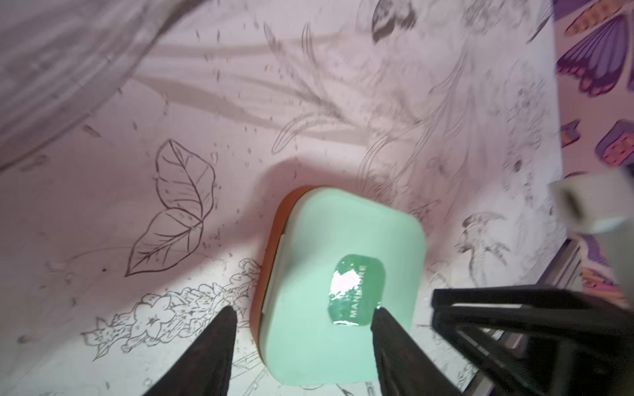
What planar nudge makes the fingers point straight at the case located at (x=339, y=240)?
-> 1.9 centimetres right; 0.6 centimetres up.
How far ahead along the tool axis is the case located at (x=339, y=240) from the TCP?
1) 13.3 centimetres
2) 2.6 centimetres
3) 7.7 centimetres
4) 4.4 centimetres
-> 4
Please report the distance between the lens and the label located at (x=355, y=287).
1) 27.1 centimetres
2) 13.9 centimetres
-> 2
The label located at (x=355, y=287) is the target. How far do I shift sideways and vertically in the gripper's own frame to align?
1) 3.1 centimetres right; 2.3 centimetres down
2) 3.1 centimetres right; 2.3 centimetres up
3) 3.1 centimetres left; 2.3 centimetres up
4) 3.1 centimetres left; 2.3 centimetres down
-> 1
